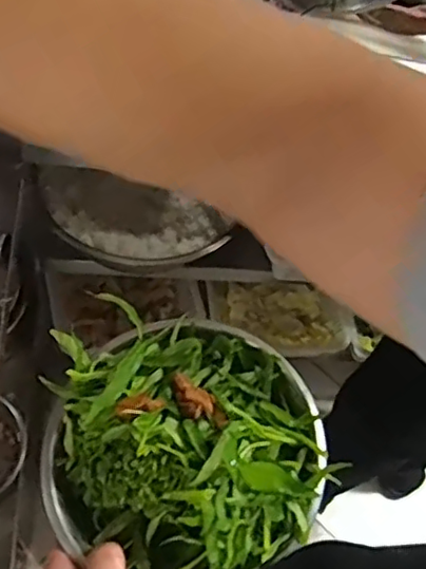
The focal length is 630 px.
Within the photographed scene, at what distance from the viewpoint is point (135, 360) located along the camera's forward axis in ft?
1.637

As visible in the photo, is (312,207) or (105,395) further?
(105,395)

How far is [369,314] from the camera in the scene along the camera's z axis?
0.767 feet

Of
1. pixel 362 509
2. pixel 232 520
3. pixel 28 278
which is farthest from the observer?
pixel 362 509

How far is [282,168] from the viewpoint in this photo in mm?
231

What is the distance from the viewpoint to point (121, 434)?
1.514 feet

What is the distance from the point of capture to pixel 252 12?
0.713 feet

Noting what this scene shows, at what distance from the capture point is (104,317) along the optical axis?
1.343m

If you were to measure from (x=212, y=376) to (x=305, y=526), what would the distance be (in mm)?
131

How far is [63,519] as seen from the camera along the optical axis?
471 mm

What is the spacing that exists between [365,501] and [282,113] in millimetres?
1359

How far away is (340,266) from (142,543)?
31.7 centimetres

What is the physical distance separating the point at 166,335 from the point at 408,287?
0.349 m

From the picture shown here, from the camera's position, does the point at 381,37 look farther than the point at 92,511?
Yes

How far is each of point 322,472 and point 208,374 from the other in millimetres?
117

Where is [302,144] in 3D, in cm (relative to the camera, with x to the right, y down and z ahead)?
(3.2, -5.1, 22.3)

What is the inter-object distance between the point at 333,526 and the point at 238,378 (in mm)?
1063

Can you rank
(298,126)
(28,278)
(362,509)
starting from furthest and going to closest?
(362,509)
(28,278)
(298,126)

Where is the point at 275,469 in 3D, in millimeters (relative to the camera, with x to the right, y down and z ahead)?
(47, 138, 481)

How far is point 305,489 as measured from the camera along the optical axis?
1.575 feet

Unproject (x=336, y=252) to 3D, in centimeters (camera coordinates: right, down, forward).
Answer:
(4.6, -1.2, 23.3)

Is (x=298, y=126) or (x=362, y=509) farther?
(x=362, y=509)

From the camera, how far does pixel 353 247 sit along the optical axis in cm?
22.9
